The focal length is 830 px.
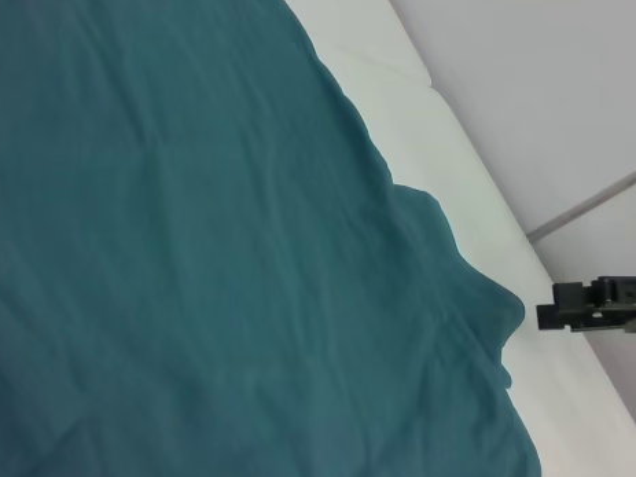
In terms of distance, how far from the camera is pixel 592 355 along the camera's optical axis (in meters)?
0.773

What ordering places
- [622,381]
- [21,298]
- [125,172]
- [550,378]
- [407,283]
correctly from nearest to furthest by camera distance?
[21,298] → [125,172] → [407,283] → [550,378] → [622,381]

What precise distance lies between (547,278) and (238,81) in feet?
1.391

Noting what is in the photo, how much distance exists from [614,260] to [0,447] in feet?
2.149

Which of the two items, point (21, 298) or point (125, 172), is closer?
point (21, 298)

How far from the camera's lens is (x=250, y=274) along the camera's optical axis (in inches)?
15.12

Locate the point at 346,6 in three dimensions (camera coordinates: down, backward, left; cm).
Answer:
(-21.0, -75.5, -2.6)

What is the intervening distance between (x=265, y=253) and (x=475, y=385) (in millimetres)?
166

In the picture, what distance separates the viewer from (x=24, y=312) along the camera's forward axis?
266 mm

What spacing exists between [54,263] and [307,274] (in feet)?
0.531

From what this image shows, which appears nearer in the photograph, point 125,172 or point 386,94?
point 125,172

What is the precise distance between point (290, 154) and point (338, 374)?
14.6 centimetres

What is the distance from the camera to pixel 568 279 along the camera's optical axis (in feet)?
2.632

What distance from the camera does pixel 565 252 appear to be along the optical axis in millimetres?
803

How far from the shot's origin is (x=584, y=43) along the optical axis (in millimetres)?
794

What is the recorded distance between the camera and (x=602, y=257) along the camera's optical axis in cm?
78.6

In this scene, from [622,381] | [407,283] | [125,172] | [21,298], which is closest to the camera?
[21,298]

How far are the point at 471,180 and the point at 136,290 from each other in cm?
50.5

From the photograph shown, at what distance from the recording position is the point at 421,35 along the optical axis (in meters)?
0.886

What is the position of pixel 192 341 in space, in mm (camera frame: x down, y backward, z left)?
(40, -326, 49)

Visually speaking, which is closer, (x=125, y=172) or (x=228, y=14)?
(x=125, y=172)

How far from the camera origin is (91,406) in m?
0.268

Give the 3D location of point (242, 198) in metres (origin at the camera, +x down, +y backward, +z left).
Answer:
(-0.020, -0.415, 0.038)
